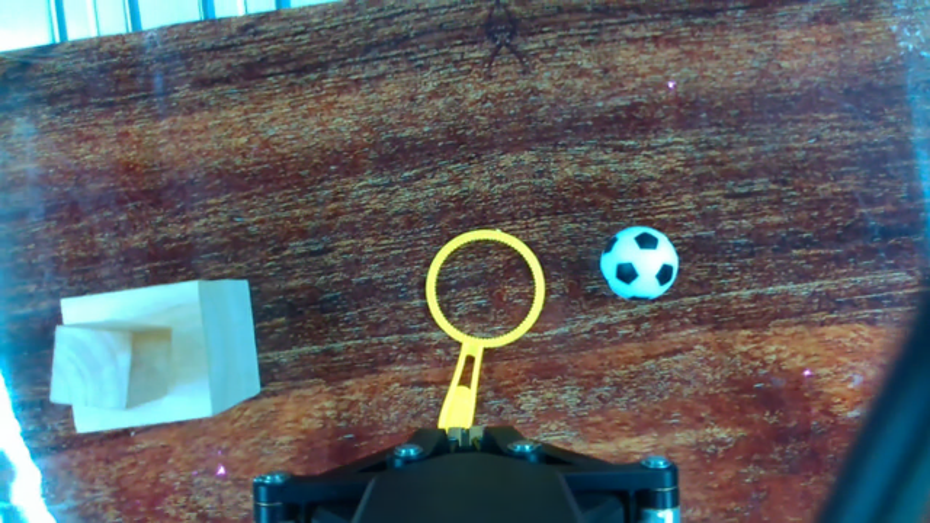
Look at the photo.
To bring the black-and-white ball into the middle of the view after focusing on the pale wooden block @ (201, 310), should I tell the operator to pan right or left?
right

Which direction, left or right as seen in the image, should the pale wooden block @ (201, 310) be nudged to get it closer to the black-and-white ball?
right

